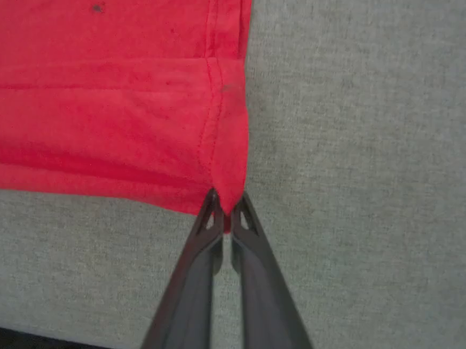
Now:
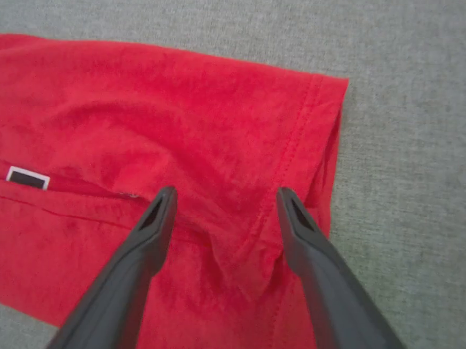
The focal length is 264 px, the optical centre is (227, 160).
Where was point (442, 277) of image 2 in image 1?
[334, 161]
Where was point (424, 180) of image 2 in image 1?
[324, 82]
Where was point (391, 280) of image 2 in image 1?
[293, 166]
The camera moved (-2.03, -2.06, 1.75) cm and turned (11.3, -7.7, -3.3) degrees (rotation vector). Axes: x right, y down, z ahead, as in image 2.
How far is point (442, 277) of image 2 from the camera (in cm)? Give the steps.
Same point in image 1: (334, 161)
Lens distortion: too large to triangulate
Estimated depth ~ 11.5 cm
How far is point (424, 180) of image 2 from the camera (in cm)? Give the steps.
Same point in image 1: (324, 82)
Lens distortion: small
With the camera's turn undone = (324, 82) rotated by (-11.3, 7.7, 3.3) degrees = (365, 140)
Disparity in x = 365 - 424 = -59 px
Pixels from centre = 365 - 227 = 138 px
Depth = (focal length * move right - pixels from centre * move ahead) / disparity = (264 * (-2.03) - 138 * 1.75) / (-59) = (-535.92 - 241.5) / (-59) = -777.42 / (-59) = 13.2 cm
